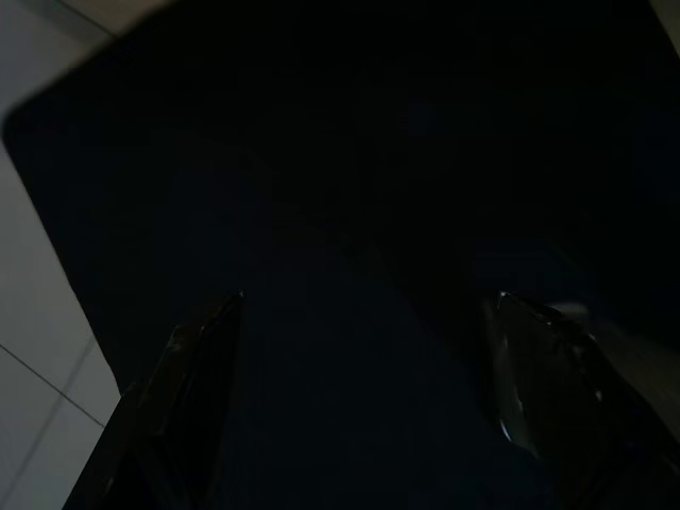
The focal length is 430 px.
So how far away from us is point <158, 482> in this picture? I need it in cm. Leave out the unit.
6.5
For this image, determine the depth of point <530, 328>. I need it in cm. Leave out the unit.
9.2
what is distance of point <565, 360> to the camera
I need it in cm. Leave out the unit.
7.7
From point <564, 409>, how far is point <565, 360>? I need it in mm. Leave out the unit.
9
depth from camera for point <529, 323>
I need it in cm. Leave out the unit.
9.3
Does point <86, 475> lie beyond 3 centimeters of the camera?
Yes
